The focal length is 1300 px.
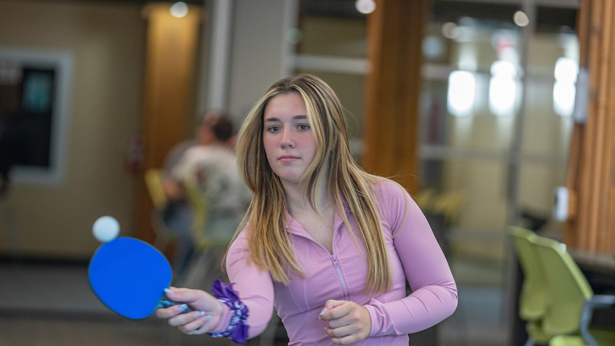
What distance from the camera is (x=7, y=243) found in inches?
595

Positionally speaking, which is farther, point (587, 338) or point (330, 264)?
point (587, 338)

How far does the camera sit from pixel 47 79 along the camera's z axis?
603 inches

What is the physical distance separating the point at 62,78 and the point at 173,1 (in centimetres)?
175

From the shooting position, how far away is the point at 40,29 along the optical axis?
49.8 feet

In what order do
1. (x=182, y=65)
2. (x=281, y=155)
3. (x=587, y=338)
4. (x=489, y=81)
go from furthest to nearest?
1. (x=182, y=65)
2. (x=489, y=81)
3. (x=587, y=338)
4. (x=281, y=155)

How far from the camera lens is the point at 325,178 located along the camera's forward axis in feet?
9.58

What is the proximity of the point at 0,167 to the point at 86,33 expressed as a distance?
239cm

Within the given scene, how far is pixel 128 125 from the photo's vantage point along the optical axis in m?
15.5

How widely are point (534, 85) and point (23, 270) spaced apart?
590 cm

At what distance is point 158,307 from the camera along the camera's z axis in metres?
2.10

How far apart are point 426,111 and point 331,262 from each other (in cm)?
933

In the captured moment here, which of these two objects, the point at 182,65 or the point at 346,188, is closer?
the point at 346,188

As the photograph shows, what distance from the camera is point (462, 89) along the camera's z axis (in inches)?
475

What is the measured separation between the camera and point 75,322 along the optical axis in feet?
32.9

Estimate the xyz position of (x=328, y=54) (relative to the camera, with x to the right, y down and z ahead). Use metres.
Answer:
(0.20, -1.12, 12.33)

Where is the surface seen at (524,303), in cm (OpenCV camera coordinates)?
(119, 71, 713)

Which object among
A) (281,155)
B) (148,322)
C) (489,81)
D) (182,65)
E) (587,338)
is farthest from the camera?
(182,65)

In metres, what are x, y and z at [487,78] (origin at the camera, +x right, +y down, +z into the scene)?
(1.67, -0.87, 12.05)

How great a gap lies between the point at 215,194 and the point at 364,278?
22.0ft

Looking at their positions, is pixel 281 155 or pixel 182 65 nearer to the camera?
pixel 281 155

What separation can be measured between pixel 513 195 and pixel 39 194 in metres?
6.09

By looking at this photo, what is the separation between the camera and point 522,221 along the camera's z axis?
11.8 meters
